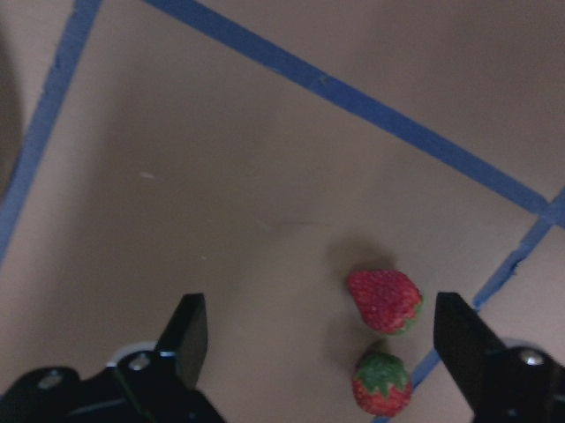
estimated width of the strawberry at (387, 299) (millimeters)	31
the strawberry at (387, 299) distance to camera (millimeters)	195
